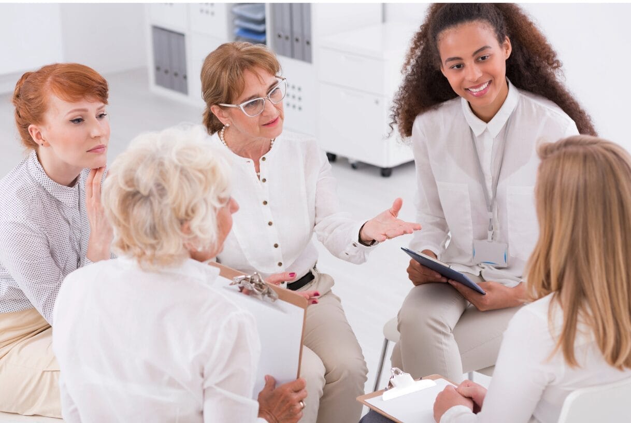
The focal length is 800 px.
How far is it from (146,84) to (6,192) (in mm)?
4726

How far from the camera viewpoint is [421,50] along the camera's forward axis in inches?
98.5

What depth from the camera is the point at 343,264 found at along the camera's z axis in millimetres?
3764

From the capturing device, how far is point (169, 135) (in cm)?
143

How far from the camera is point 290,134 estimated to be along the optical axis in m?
2.38

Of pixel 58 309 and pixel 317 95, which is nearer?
pixel 58 309

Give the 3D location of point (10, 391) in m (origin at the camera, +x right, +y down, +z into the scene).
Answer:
(-0.75, 0.44, 1.97)

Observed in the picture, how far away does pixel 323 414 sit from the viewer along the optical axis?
2135 mm

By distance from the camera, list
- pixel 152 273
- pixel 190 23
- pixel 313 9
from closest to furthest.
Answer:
1. pixel 152 273
2. pixel 313 9
3. pixel 190 23

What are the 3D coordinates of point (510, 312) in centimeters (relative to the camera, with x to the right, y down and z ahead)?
(54, 28, 222)

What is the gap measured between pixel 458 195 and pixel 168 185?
1227 mm

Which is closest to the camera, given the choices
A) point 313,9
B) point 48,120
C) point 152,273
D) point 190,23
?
point 152,273

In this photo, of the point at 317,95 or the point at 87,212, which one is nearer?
the point at 87,212

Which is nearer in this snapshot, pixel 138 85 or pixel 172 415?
pixel 172 415

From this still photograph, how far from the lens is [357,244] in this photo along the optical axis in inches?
84.7

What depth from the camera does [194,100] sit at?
235 inches

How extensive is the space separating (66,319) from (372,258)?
2440 millimetres

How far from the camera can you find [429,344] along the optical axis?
2166 mm

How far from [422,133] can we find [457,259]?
0.40m

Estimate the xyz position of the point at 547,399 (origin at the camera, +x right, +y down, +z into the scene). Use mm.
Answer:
(411, 332, 1413)

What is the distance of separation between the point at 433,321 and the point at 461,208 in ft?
1.24

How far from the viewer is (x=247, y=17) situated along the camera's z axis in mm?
5332

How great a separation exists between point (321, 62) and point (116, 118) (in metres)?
1.84
